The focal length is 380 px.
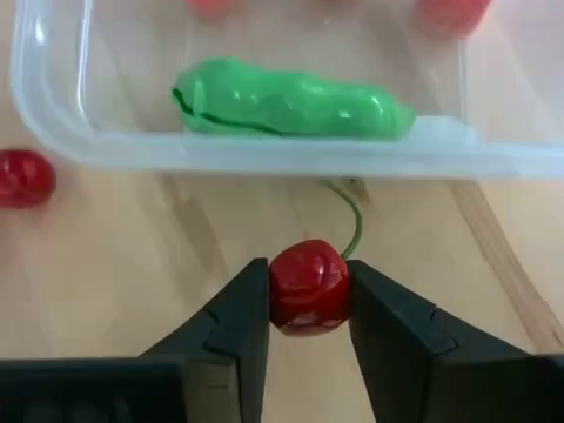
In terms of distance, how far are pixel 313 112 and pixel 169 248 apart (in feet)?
0.257

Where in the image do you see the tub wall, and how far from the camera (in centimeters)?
[257, 153], 12.2 centimeters

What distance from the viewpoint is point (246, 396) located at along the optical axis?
6.4cm

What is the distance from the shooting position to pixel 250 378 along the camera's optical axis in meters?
0.068

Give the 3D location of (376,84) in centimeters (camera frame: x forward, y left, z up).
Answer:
(16.6, -4.1, 5.5)

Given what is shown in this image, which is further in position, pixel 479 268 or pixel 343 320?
pixel 479 268

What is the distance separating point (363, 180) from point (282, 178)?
0.111ft

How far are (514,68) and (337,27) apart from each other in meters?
0.081

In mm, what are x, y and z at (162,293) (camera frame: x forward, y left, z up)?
(153, 48, -33)

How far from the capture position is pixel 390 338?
7.5cm

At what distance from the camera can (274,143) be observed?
0.403 ft

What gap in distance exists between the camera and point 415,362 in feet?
0.217

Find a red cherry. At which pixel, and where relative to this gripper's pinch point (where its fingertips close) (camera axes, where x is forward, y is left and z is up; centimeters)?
[309, 288], offset (-1.5, 0.3, -0.1)

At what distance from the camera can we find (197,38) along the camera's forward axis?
0.169 metres

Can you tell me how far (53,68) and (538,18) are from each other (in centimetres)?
21.9

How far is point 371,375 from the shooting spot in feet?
0.283

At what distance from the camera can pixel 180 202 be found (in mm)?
158

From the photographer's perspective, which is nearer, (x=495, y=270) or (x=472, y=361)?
(x=472, y=361)

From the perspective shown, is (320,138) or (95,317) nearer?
(320,138)
